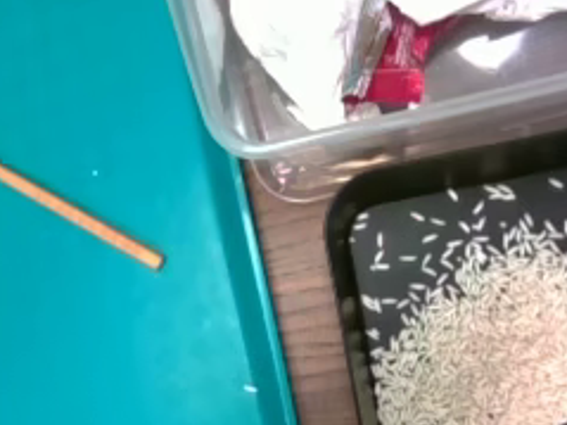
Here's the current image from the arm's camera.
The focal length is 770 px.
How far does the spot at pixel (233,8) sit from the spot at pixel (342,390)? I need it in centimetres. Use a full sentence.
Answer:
The estimated distance from the spot at pixel (233,8) to the spot at pixel (342,390) is 17.8 centimetres.
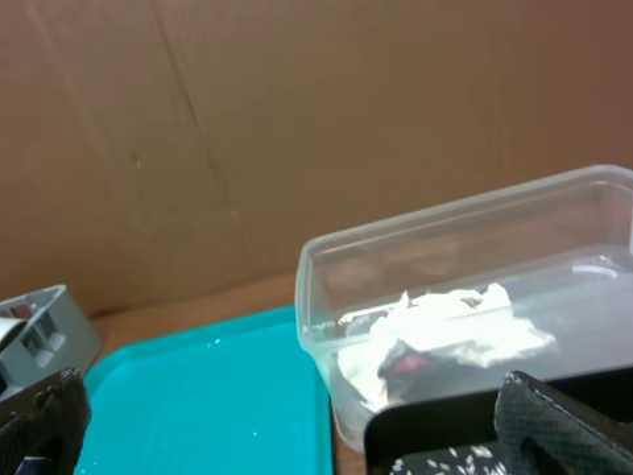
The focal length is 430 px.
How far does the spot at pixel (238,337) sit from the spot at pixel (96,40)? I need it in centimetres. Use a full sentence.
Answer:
The estimated distance from the spot at pixel (238,337) to the spot at pixel (96,40) is 41.1 centimetres.
